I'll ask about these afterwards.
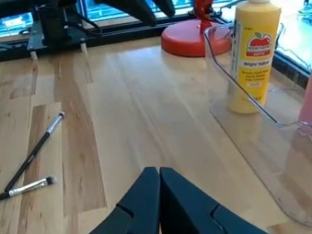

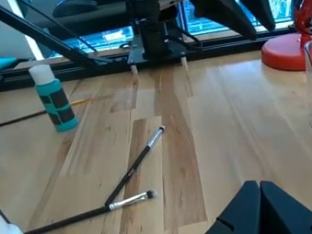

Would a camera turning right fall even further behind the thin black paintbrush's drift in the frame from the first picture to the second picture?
no
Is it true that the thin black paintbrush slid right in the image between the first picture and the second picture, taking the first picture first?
yes
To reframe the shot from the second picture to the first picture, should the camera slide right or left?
right
